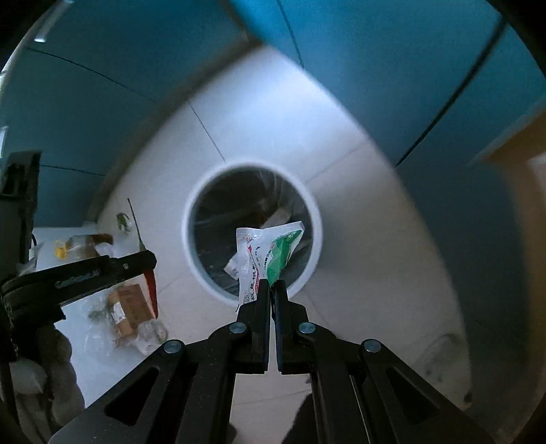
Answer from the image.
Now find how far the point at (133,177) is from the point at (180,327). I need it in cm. The actual distance between the point at (180,327) and the point at (133,177) is close to 63.9 centimeters.
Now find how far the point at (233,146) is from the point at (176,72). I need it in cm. The actual distance between the point at (176,72) and the point at (233,146) is close to 36.6 centimeters.
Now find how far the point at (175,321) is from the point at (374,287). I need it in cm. The actual distance between the point at (374,287) and the point at (175,321) is close to 68.3 centimeters.
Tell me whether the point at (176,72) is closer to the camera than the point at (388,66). nope
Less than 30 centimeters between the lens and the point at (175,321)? nope
